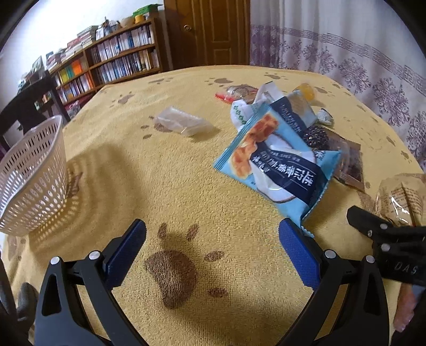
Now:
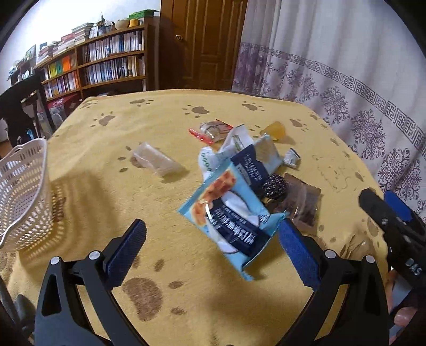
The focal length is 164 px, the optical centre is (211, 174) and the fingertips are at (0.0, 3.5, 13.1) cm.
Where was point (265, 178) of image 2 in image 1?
[305, 130]
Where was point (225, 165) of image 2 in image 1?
[264, 110]
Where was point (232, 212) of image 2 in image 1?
[281, 154]
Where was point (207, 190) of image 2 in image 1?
[249, 133]
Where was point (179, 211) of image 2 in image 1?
[215, 167]
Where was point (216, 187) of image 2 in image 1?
[258, 128]
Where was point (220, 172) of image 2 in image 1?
[260, 116]
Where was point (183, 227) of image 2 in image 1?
[220, 185]
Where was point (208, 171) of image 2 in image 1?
[242, 125]
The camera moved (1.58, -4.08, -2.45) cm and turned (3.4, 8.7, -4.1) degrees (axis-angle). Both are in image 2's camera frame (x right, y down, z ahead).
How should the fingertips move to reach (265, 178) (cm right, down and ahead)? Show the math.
Same point in image 1: (305, 130)
Lens distortion: too large to triangulate
Estimated depth ≈ 21.6 cm
Right of the camera ≈ 7.4 cm
Down from the camera ≈ 0.6 cm
From the fingertips = (right, down, depth) - fingertips = (7.4, 0.6, 21.6) - (0.0, 3.5, 13.1) = (7.4, -2.9, 8.5) cm
Is that point where the fingertips would close? no
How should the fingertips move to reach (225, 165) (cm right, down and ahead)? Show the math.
Same point in image 1: (264, 110)
Lens distortion: too large to triangulate
Estimated depth ≈ 17.9 cm
Right of the camera = (x - centre x) · depth / focal length = (225 - 211) · 17.9 / 164 = 1.5 cm
Down from the camera = (y - centre y) · depth / focal length = (165 - 174) · 17.9 / 164 = -1.0 cm
From the fingertips = (right, down, depth) - fingertips = (1.5, -1.0, 17.9) - (0.0, 3.5, 13.1) = (1.5, -4.5, 4.8) cm
Is that point where the fingertips would close? no
